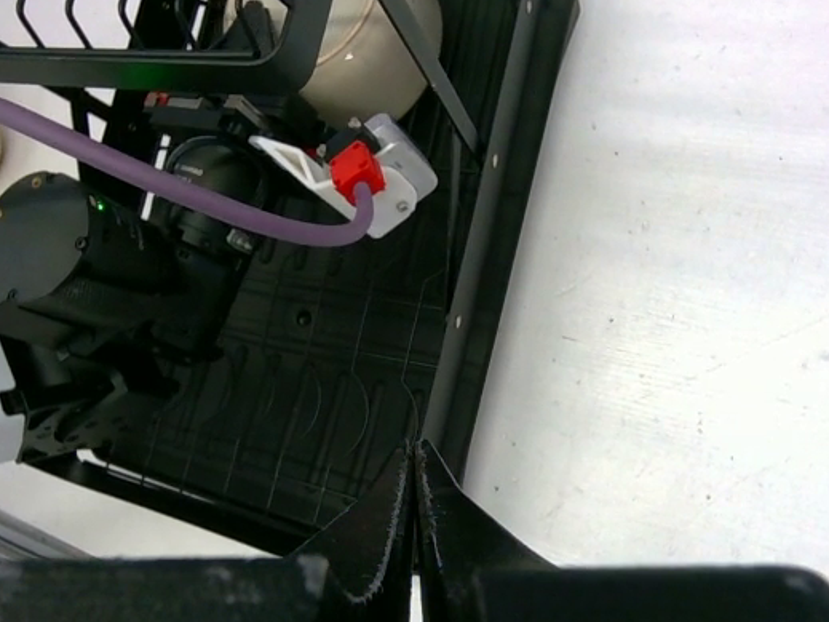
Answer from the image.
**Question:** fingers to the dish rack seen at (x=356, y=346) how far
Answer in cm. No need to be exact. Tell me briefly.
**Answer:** Around 30 cm, I'd say.

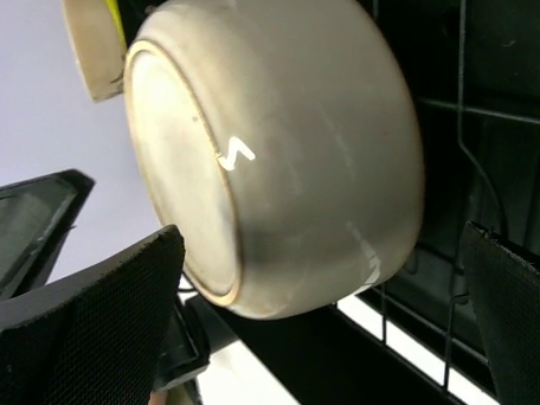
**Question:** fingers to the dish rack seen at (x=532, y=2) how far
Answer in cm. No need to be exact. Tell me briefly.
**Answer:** Around 10 cm, I'd say.

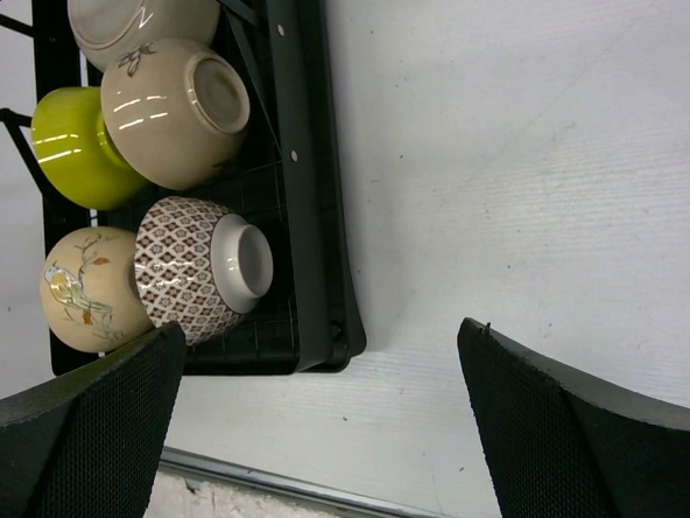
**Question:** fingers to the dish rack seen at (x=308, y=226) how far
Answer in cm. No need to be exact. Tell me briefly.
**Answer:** Around 20 cm, I'd say.

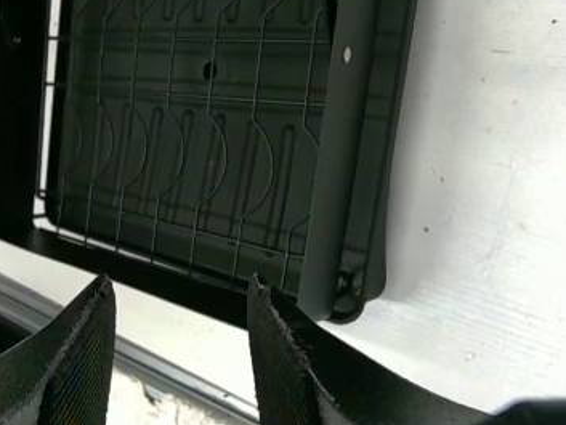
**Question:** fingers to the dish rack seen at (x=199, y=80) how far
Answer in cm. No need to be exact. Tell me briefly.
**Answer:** Around 33 cm, I'd say.

